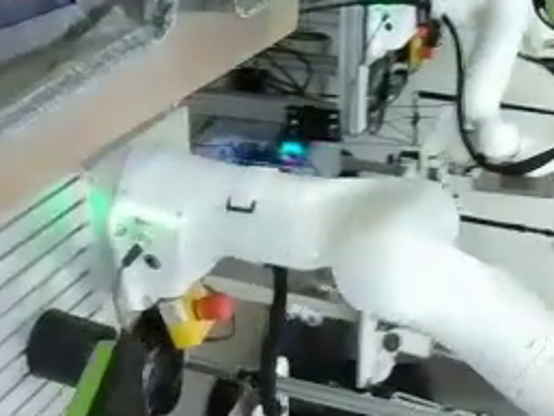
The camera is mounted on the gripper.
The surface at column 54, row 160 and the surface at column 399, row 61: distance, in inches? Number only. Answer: 68.7
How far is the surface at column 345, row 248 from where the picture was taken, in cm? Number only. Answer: 81.5
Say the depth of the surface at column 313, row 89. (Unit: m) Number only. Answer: 2.236
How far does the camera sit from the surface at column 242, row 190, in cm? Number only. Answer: 89.1
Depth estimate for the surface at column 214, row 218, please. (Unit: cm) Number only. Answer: 89.3
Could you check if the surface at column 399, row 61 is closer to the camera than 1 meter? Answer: no
